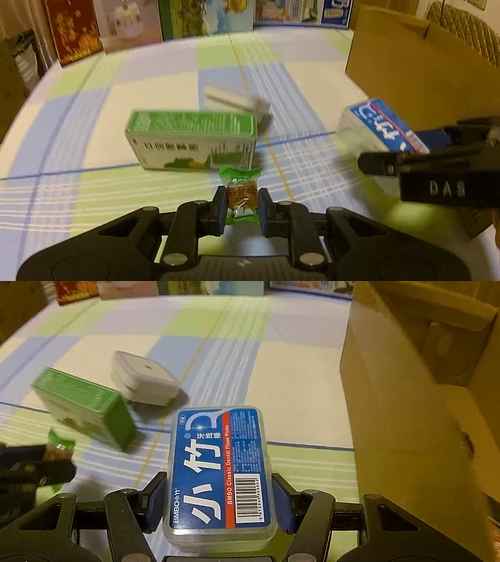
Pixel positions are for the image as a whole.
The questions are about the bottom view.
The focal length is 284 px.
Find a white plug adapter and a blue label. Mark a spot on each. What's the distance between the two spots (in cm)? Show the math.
White plug adapter: at (146, 377), depth ≈ 25.2 cm
Blue label: at (219, 471), depth ≈ 13.0 cm
Difference in the image plane ≈ 8.9 cm
Depth difference = 25.2 - 13.0 = 12.2 cm
Distance = sqrt(difference in the image plane^2 + depth difference^2) = sqrt(8.9^2 + 12.2^2) = 15.1 cm
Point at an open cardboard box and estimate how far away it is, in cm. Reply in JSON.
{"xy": [420, 377], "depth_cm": 11.4}
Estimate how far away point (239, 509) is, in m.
0.117
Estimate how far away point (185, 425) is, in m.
0.149
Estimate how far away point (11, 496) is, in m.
0.109
